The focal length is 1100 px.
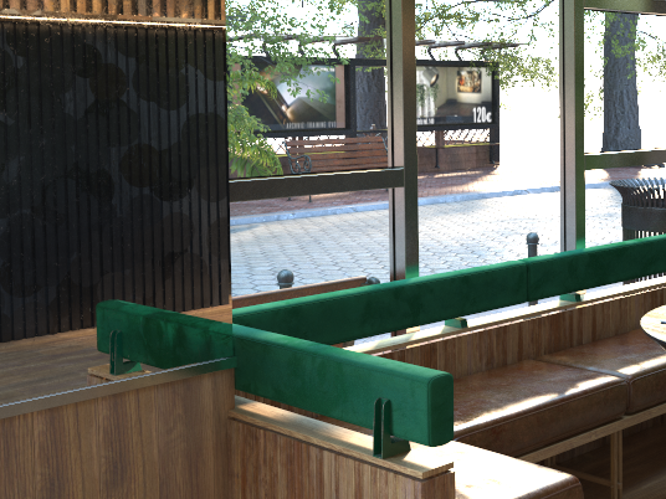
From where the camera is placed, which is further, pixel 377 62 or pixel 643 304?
pixel 643 304

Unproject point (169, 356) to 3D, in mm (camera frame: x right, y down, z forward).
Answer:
(-413, 275, 3042)

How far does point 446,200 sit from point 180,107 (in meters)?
1.49

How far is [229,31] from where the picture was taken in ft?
11.7

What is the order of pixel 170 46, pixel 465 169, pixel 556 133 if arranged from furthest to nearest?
pixel 556 133 > pixel 465 169 > pixel 170 46

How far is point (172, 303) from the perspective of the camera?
303cm

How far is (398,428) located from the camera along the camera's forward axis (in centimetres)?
265

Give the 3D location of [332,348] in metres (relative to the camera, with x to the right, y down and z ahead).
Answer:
(0.00, 0.25, 2.90)

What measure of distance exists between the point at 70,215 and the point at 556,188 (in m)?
2.36

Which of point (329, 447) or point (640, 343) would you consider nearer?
point (329, 447)

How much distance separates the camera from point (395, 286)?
3.82 meters

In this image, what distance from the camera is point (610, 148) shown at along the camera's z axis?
15.8 ft

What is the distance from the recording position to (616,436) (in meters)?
3.97

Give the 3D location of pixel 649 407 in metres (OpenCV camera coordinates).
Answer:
(1.17, 0.59, 4.03)

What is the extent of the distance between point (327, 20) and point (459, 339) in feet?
4.06

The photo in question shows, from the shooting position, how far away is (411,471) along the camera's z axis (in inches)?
102

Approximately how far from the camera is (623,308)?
15.2 feet

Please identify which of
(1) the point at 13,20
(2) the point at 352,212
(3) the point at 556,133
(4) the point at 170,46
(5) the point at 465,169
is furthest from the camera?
(3) the point at 556,133

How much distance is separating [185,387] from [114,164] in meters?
0.63

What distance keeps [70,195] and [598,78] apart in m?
2.67

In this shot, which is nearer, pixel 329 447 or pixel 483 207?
pixel 329 447

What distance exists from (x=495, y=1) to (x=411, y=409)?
2.20 meters

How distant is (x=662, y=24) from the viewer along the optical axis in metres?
4.98
